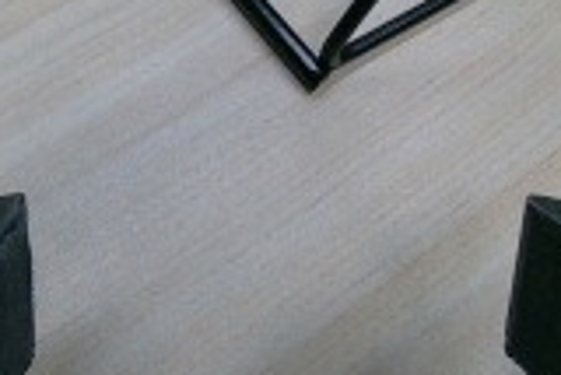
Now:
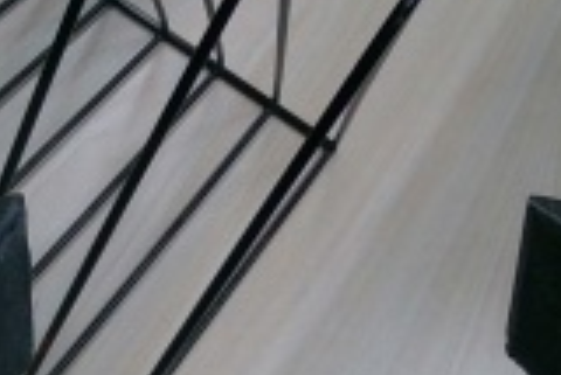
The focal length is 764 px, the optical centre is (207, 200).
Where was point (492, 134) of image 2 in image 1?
out of view
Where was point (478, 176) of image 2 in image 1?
out of view
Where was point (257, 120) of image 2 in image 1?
out of view
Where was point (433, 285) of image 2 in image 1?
out of view
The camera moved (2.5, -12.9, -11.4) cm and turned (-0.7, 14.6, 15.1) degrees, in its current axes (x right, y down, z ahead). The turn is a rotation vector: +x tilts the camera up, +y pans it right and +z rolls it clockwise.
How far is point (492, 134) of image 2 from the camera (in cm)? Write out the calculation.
Same point in image 1: out of view, so can't triangulate
Estimated depth: about 37.3 cm
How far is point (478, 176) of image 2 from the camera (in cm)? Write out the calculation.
Same point in image 1: out of view, so can't triangulate
Estimated depth: about 35.9 cm
